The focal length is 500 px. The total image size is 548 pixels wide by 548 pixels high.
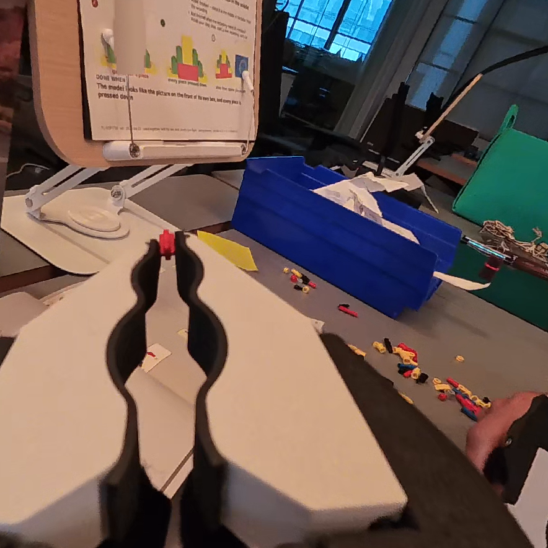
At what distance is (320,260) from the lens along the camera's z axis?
703mm

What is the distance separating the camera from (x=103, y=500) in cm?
6.4

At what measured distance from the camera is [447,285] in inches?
36.16

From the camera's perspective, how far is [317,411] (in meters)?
0.082

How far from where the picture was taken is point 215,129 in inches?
21.39
